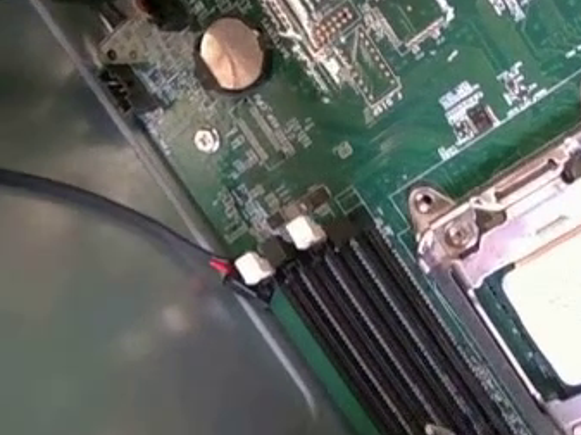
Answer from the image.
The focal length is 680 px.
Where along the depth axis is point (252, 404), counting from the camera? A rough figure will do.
About 20cm
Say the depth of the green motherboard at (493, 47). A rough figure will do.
About 18cm
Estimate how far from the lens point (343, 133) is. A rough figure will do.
About 20cm
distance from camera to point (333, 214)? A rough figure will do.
About 21cm
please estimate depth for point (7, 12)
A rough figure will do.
About 21cm
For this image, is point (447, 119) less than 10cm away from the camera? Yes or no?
No
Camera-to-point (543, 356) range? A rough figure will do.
About 18cm
